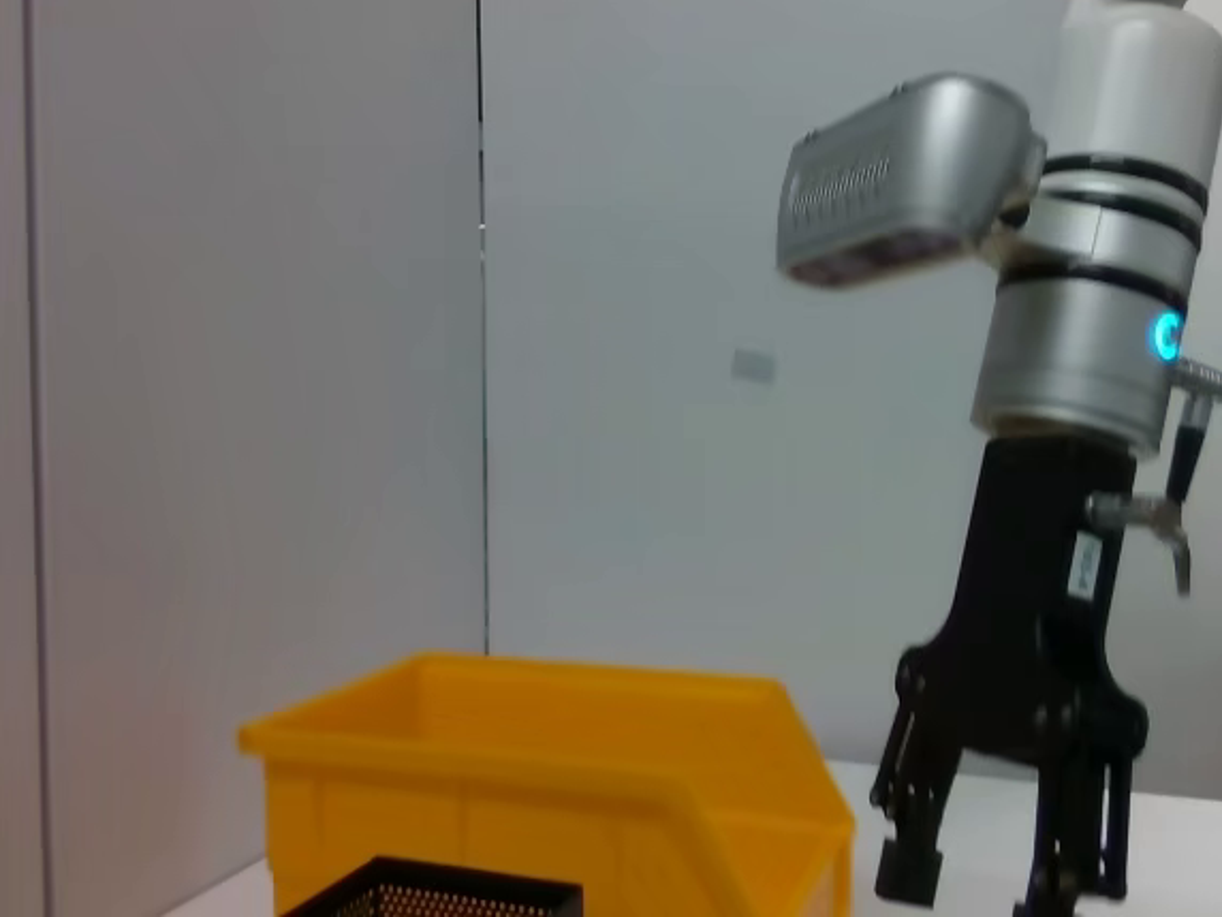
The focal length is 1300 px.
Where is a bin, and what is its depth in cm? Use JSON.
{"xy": [671, 794], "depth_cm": 44.9}
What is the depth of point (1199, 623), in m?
2.559
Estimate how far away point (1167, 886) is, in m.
0.643
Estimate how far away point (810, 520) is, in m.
0.875
